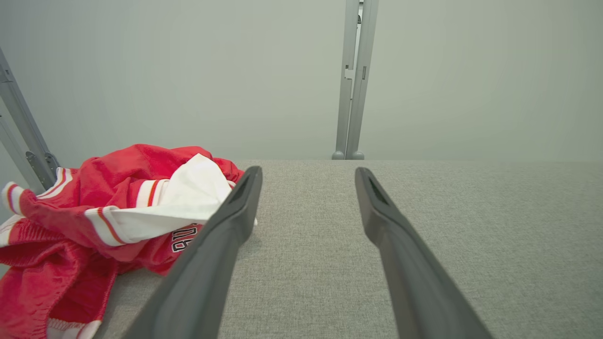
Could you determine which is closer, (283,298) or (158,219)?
(158,219)

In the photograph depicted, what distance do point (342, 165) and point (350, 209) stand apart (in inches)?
5.25

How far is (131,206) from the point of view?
0.198 m

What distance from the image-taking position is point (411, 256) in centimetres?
6.4

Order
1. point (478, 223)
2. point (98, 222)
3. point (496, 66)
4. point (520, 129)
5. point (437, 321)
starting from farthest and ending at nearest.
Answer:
point (520, 129) → point (496, 66) → point (478, 223) → point (98, 222) → point (437, 321)

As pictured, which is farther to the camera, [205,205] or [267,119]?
[267,119]

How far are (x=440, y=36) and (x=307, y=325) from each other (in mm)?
702

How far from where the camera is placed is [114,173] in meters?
0.209

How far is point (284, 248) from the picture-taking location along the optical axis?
24.6 centimetres

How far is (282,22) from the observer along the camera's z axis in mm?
571

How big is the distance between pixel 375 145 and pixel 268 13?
1.576 feet

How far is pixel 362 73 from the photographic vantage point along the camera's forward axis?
2.065ft

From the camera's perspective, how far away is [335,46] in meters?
0.597

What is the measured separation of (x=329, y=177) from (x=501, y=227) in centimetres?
22.8

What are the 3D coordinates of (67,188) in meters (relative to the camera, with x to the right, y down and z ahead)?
(-0.215, 0.025, 0.201)

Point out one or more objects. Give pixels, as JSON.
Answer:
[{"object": "slanted metal strut", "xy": [23, 132]}]

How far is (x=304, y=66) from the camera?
0.621 m

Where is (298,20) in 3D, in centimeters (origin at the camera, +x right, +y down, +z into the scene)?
(-0.6, -35.4, 57.0)
